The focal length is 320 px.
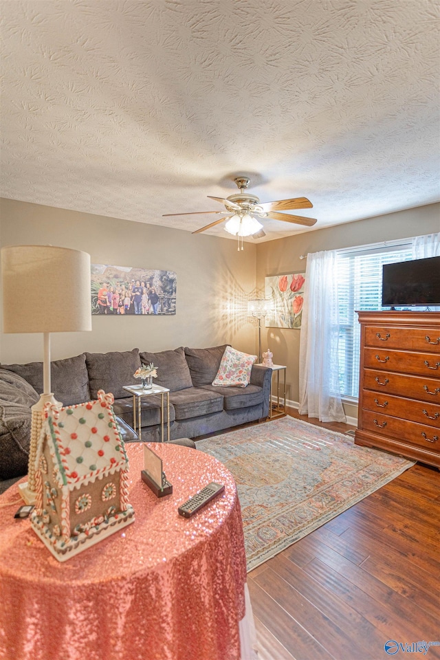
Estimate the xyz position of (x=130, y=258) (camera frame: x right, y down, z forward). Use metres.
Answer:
(-1.11, -0.90, 4.03)

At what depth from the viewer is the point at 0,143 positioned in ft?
6.97

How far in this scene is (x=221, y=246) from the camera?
4.93 m

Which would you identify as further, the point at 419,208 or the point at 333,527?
the point at 419,208

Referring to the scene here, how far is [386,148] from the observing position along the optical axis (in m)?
2.20

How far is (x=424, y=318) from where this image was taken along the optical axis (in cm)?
293

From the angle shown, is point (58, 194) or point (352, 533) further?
point (58, 194)

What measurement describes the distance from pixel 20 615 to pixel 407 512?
242 cm

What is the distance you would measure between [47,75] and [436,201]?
345 cm

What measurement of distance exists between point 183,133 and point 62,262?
56.5 inches

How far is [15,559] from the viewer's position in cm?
80

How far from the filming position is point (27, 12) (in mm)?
1215

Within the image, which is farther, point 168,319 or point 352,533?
point 168,319

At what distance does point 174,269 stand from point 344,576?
12.1 ft

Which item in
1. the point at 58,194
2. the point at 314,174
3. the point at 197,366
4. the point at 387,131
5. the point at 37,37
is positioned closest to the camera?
the point at 37,37

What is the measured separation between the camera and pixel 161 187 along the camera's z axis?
2.92 meters

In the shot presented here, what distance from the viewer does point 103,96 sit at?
5.54 ft

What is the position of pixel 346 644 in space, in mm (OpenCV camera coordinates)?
(537, 1332, 1364)

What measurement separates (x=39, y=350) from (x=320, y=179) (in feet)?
10.8

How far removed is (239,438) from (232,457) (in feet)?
1.67

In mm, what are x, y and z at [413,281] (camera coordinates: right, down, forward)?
(1915, -480, 3188)

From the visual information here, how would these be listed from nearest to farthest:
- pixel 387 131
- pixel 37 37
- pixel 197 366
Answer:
pixel 37 37
pixel 387 131
pixel 197 366

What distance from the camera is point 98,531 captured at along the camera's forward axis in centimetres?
86
